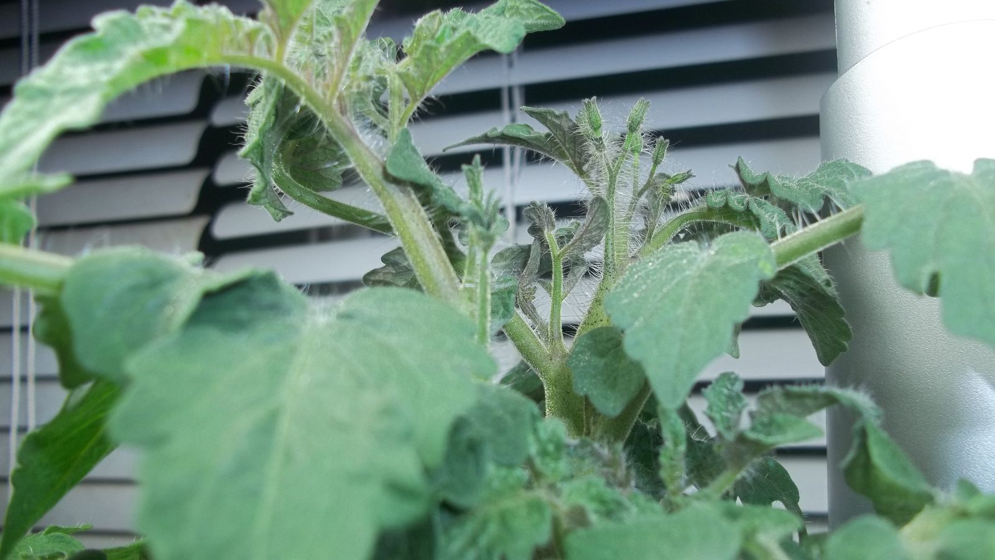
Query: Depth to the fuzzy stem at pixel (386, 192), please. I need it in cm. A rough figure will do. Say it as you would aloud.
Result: twenty-one centimetres
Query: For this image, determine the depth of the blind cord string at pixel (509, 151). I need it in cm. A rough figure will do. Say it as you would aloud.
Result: forty-five centimetres
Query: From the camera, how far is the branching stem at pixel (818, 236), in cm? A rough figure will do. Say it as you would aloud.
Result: twenty centimetres
